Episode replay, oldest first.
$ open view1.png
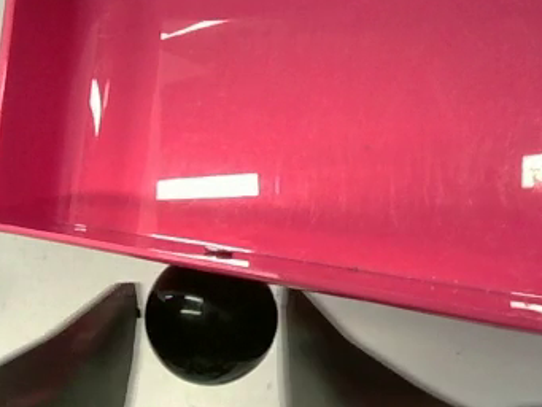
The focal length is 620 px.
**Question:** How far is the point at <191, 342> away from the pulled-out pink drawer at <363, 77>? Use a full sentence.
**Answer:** distance from the point at <191, 342> to the pulled-out pink drawer at <363, 77> is roughly 0.075 meters

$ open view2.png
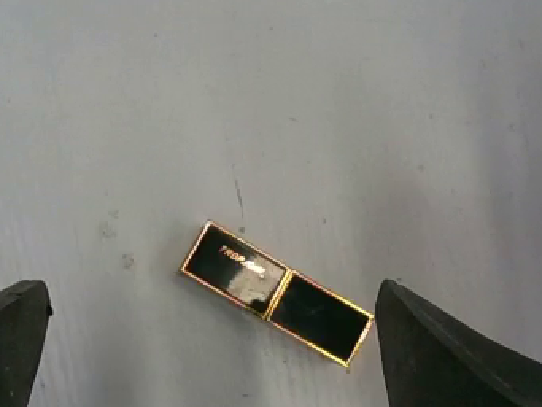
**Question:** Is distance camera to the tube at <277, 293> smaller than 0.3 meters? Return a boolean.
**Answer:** true

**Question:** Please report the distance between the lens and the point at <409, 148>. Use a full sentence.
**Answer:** The point at <409, 148> sits 0.276 meters from the camera.

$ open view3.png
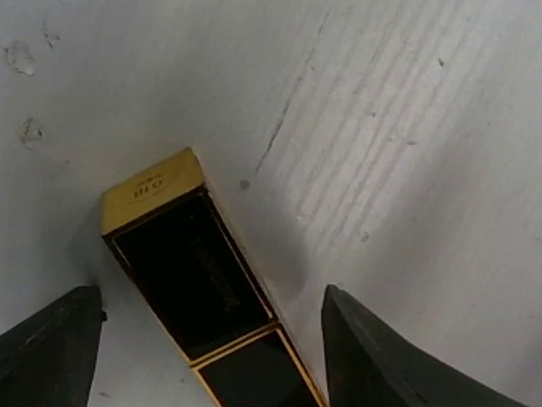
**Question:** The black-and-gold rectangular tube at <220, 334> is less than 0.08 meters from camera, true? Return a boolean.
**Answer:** false

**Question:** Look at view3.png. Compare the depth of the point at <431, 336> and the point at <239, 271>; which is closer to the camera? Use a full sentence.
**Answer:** Between the point at <431, 336> and the point at <239, 271>, the one that comes first in depth is the point at <239, 271>.

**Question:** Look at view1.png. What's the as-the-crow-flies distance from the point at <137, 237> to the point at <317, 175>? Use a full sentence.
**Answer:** Measured in 3D, the distance from the point at <137, 237> to the point at <317, 175> is 0.062 meters.

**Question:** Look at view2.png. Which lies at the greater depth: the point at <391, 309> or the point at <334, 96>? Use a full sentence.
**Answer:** When the point at <391, 309> and the point at <334, 96> are compared by camera distance, the farther is the point at <334, 96>.

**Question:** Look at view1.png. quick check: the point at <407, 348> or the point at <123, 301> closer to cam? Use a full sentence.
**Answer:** Of the point at <407, 348> and the point at <123, 301>, nearest the camera position is the point at <123, 301>.

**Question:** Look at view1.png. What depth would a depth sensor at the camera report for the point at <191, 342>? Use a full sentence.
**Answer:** From where the picture was taken, the point at <191, 342> is about 0.136 meters away.

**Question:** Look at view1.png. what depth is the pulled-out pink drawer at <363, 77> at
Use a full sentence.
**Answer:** The distance from the camera to the pulled-out pink drawer at <363, 77> comes out to 0.152 meters.

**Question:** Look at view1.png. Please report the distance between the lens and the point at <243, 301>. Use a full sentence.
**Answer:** The point at <243, 301> lies at roughly 0.139 meters from the camera.

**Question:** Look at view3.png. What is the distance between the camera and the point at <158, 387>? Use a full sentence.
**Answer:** The distance from the camera to the point at <158, 387> comes out to 0.161 meters.

